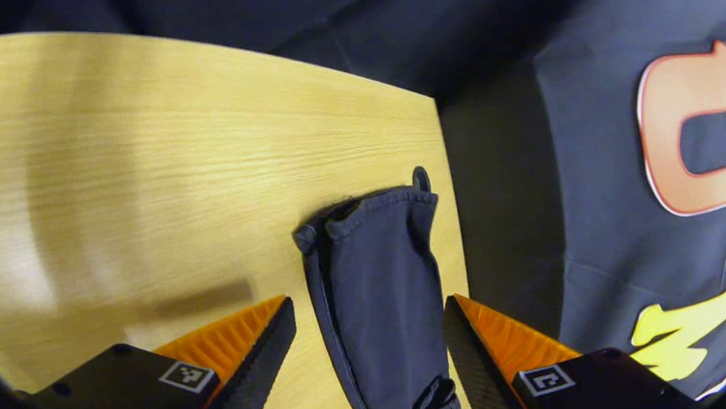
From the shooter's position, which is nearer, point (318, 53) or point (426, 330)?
point (426, 330)

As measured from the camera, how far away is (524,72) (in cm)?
35.0

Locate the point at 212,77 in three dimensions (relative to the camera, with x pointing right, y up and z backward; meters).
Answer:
(-0.091, 0.083, -0.153)

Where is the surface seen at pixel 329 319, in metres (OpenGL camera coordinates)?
(-0.025, -0.097, -0.212)

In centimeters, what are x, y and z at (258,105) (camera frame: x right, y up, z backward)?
(-6.9, 7.2, -18.3)

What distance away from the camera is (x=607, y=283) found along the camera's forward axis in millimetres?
346

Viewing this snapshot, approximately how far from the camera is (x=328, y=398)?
0.210 meters

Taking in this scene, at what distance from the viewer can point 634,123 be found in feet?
0.926

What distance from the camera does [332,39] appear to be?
47.4 centimetres

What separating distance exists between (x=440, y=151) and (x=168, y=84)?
40.7 cm

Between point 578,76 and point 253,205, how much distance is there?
1.402 ft

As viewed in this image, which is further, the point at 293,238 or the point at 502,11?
the point at 502,11

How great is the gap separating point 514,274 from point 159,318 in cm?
47.2

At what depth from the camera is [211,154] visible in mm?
155

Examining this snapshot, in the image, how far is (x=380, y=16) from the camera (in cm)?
42.0

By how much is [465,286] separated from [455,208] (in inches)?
6.38

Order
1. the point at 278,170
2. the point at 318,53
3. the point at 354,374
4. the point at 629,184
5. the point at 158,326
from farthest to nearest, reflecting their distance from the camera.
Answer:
the point at 318,53 > the point at 629,184 > the point at 354,374 > the point at 278,170 > the point at 158,326

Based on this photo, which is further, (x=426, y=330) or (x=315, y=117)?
(x=426, y=330)

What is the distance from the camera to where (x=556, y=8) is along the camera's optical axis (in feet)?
0.943

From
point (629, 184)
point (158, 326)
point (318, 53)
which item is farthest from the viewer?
point (318, 53)

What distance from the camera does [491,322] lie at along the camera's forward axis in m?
0.113

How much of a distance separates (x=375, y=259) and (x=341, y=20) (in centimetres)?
44.0

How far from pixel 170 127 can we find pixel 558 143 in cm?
42.8
